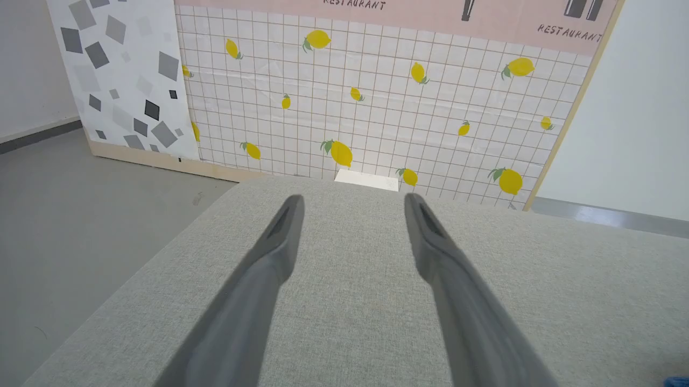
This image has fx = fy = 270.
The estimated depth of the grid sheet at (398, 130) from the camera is 869 millimetres.
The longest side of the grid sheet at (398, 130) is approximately 1225 millimetres.
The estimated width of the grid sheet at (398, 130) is 454 millimetres.
